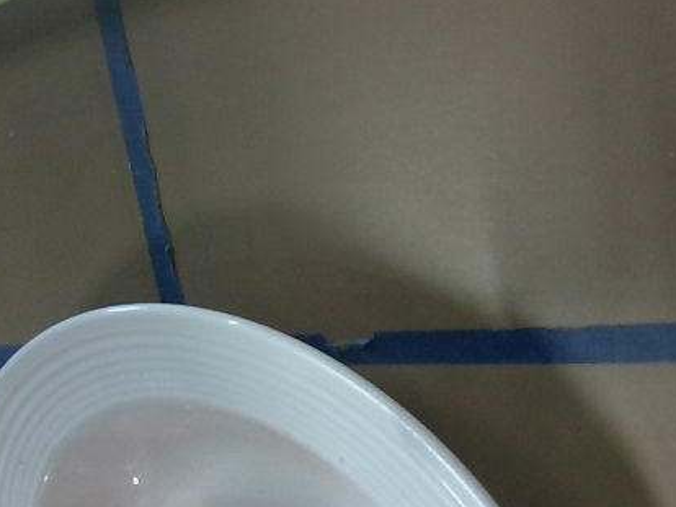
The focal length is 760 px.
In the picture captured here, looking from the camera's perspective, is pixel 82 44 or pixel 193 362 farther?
pixel 82 44

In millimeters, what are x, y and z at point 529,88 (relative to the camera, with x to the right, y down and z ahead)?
(45, -38, 177)

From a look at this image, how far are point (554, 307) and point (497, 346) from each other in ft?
0.06

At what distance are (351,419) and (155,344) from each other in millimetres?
61

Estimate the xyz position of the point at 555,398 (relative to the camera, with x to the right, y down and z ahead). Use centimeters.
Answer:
(5.5, 3.7, 19.1)

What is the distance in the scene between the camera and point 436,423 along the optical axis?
0.686 feet

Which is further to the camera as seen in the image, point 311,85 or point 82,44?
point 82,44

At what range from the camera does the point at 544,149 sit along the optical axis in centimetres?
17.9

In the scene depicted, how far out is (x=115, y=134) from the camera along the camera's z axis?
24.1 cm

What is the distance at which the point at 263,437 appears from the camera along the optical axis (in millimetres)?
213

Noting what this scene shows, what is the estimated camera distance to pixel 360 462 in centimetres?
18.6

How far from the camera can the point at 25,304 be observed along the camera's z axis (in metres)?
0.28

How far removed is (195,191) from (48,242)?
0.07m

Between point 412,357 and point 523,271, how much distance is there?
0.04 m

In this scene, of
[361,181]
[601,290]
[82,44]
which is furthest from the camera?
[82,44]

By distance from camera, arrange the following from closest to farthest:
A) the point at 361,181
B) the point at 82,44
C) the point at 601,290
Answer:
the point at 601,290, the point at 361,181, the point at 82,44

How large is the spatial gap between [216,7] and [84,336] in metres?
0.10

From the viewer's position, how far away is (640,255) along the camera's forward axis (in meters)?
0.17

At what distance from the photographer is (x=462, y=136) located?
0.19 metres

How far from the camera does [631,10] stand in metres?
0.16

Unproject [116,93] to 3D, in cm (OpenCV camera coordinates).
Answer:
(-6.8, -4.9, 23.6)

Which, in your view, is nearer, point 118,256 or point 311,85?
point 311,85
